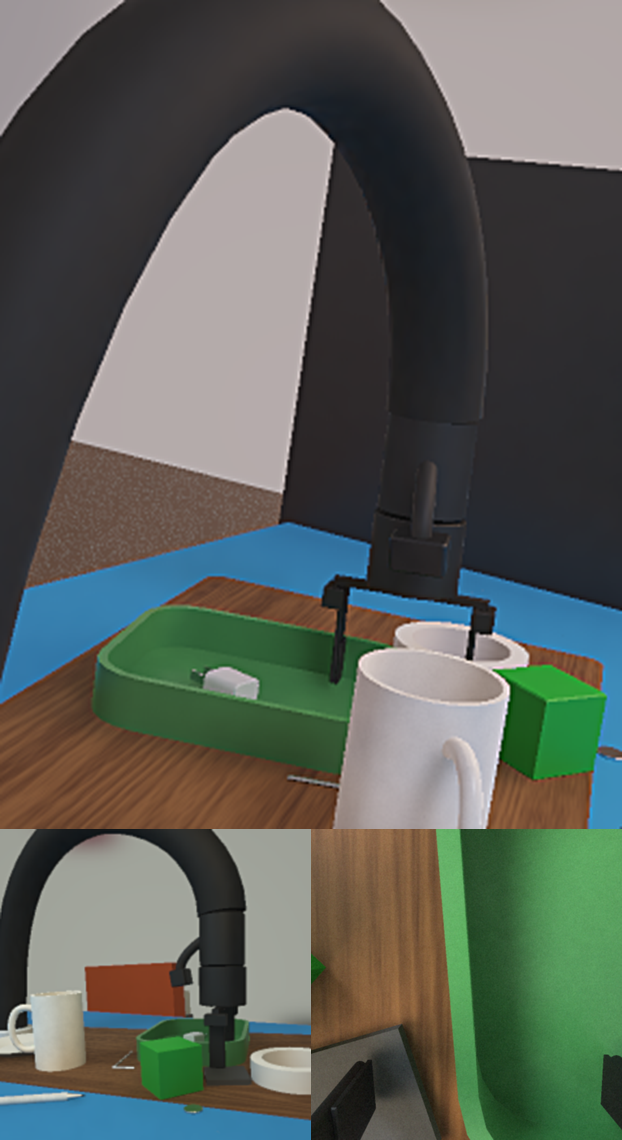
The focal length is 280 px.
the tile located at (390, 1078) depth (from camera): 4.2 in
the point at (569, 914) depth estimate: 4.0 in
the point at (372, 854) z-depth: 4.0 in
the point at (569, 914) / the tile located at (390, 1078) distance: 3.5 in
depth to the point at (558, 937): 4.0 in
